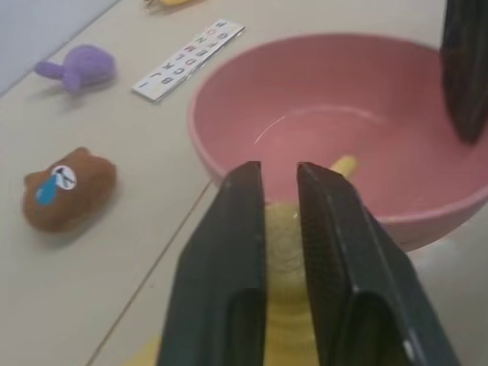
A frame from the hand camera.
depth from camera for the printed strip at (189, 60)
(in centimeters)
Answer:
approx. 54.3 centimeters
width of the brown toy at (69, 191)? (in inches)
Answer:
approx. 2.6 inches
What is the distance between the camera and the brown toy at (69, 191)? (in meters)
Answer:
approx. 0.369 meters
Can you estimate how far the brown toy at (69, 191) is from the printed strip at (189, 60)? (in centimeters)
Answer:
approx. 25.8 centimeters
